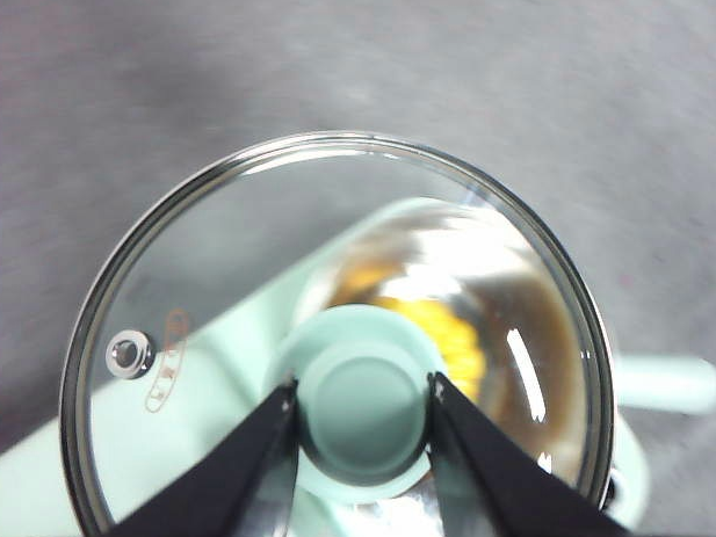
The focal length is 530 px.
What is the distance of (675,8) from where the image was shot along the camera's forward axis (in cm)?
49.3

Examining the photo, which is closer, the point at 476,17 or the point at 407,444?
the point at 407,444

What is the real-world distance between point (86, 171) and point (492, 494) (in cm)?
37.8

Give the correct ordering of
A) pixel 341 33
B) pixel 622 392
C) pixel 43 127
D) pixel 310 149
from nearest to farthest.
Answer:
pixel 310 149 → pixel 622 392 → pixel 43 127 → pixel 341 33

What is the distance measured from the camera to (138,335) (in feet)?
0.490

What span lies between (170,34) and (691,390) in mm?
424

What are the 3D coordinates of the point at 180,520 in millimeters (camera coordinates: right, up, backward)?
(-24, -34, -71)

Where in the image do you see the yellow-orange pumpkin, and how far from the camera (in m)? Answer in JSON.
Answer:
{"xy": [449, 328], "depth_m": 0.168}

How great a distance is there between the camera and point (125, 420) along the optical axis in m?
0.151

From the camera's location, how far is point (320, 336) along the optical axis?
119mm

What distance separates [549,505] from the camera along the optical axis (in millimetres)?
72

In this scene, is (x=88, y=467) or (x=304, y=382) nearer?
(x=304, y=382)

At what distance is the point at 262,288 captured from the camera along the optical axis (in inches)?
6.39

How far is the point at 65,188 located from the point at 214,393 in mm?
281

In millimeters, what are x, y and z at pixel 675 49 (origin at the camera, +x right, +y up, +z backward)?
(293, 202, -483)

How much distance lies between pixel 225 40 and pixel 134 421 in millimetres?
344

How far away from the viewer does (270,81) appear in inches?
16.17

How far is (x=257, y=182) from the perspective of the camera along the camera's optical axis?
6.51 inches
